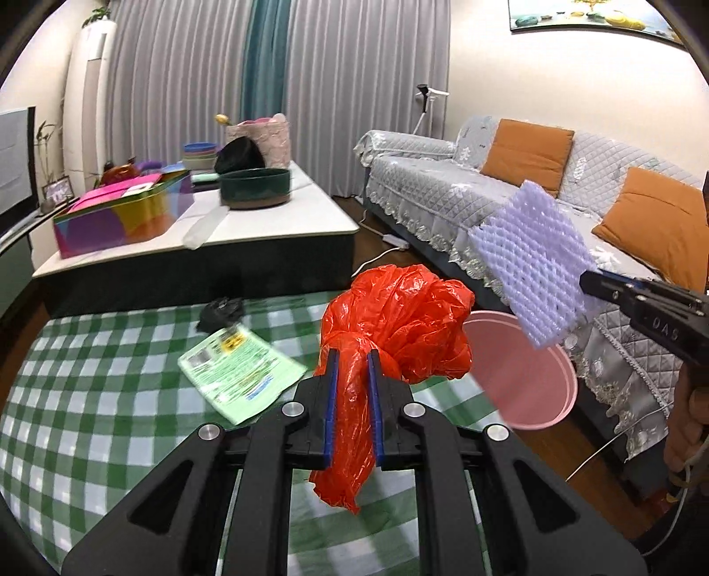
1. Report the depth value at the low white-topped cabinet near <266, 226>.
It's roughly 14.6 inches from the lens.
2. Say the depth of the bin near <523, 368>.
17.4 inches.
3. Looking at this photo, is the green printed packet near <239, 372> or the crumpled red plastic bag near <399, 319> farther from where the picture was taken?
The green printed packet is more distant.
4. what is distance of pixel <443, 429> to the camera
It's about 2.6 inches away.
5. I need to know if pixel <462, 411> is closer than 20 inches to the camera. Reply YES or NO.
YES
